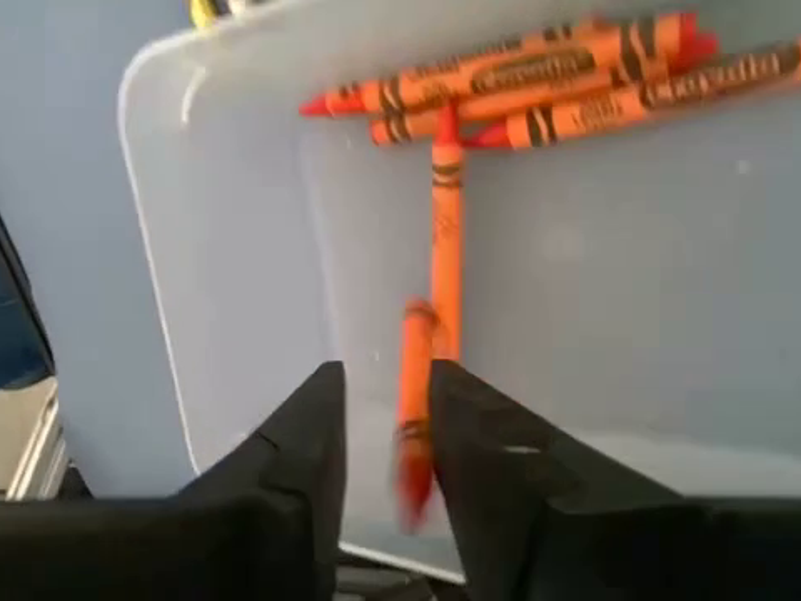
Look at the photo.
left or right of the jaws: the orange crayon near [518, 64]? right
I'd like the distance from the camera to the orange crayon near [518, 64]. 5.3 inches
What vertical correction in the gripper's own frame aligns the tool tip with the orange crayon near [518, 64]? 2.5 inches up
